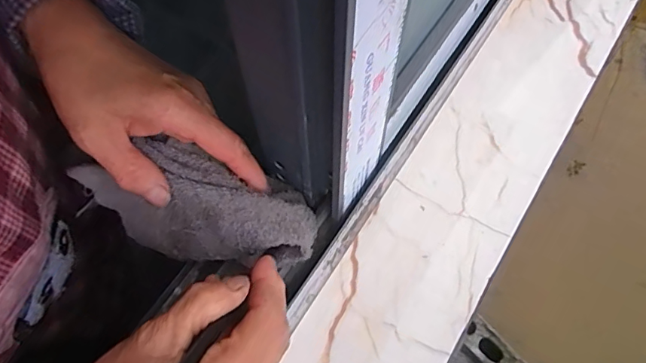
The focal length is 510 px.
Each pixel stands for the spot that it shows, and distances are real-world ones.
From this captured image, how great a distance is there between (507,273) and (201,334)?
2774 mm

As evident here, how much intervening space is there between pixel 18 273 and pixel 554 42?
1.395 ft

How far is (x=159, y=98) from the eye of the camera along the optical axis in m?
0.268

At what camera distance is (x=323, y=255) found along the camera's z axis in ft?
1.116

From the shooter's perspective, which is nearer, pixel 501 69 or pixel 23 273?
pixel 23 273

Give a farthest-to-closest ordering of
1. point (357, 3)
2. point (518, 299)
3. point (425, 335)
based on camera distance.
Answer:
point (518, 299)
point (425, 335)
point (357, 3)

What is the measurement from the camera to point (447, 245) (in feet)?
1.176

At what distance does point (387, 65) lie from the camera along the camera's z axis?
0.789ft

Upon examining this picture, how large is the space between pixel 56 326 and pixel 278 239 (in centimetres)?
24.4

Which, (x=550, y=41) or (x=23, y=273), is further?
(x=550, y=41)

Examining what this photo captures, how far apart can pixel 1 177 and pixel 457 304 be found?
0.280 metres

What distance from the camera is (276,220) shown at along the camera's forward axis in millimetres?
308

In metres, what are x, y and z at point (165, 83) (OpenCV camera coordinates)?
(-0.085, -0.053, 0.274)

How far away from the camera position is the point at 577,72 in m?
0.417

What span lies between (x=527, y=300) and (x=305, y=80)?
281.3 cm

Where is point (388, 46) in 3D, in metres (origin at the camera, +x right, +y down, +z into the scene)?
(0.029, -0.060, 0.225)

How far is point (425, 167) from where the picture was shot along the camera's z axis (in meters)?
0.380

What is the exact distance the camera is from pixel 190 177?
0.292 metres

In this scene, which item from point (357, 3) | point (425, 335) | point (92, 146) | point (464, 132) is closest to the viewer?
point (357, 3)

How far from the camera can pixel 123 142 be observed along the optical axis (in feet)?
0.899

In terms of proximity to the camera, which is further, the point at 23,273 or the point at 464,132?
the point at 464,132

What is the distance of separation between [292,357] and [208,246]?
91 millimetres

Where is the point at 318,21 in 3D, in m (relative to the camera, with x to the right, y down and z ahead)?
(-0.001, -0.056, 0.177)
